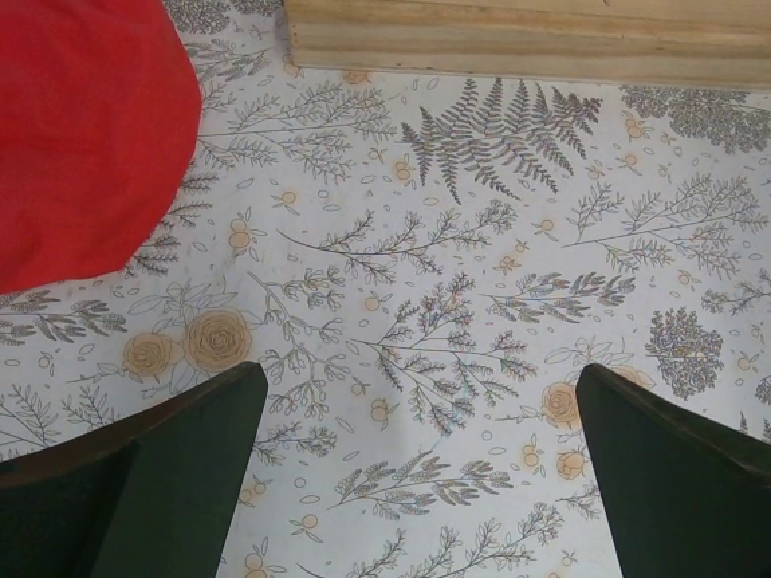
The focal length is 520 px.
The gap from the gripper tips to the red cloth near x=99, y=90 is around 291mm.
